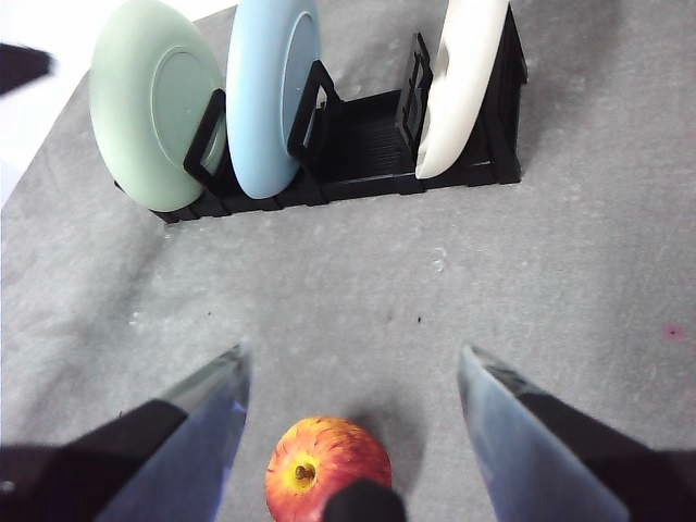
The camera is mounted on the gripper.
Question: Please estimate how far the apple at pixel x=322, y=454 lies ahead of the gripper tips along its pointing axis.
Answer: Roughly 10.6 cm

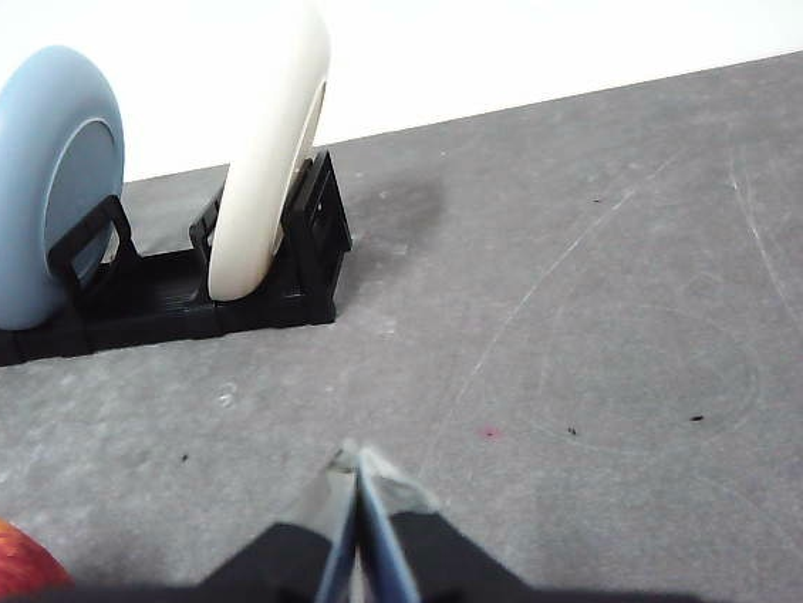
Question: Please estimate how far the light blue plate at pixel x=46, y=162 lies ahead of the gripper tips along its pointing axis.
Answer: Roughly 28.4 cm

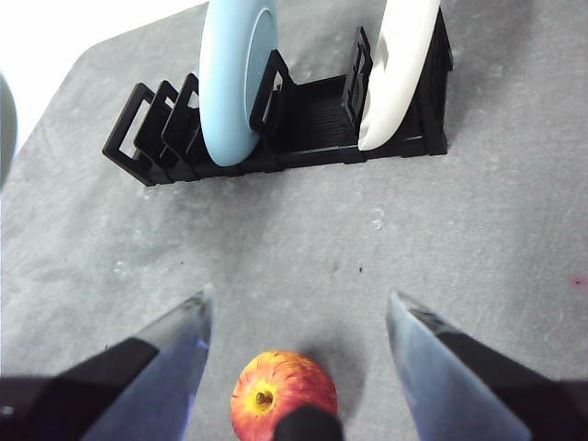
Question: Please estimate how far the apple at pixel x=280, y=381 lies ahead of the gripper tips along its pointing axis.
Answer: Roughly 10.6 cm

